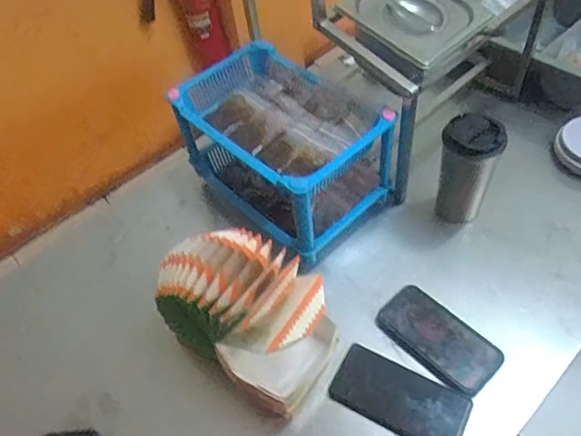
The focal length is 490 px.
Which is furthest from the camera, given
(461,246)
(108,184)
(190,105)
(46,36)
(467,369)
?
(108,184)

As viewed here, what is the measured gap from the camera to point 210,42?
157.2cm

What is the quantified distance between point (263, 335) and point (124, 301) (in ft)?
1.218

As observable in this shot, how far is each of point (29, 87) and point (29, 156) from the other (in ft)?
0.826

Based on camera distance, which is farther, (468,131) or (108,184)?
(108,184)

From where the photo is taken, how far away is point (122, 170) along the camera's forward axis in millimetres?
1763

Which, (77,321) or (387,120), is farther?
(77,321)

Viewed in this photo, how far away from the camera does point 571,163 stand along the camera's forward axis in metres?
0.791

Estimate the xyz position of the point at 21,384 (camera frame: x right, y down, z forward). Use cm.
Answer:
(-38.7, 23.9, 70.9)

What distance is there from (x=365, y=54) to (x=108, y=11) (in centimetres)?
104.4

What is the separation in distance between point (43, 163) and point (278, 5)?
126.3cm

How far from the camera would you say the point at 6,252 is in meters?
1.642

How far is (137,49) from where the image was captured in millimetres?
1535

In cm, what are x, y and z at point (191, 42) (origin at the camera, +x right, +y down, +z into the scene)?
(-31.3, -55.6, 156.2)

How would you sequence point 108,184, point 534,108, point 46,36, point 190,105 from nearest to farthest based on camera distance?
point 190,105, point 534,108, point 46,36, point 108,184

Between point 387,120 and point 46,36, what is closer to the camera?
point 387,120

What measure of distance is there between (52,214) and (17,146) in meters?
0.256

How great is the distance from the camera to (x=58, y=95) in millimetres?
1559

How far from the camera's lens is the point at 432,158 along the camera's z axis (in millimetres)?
1002

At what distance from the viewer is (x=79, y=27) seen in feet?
4.709

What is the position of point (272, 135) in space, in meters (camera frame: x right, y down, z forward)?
(-0.027, -0.120, 0.720)

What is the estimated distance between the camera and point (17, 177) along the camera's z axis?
163.5cm

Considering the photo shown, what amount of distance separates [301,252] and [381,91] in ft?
0.828
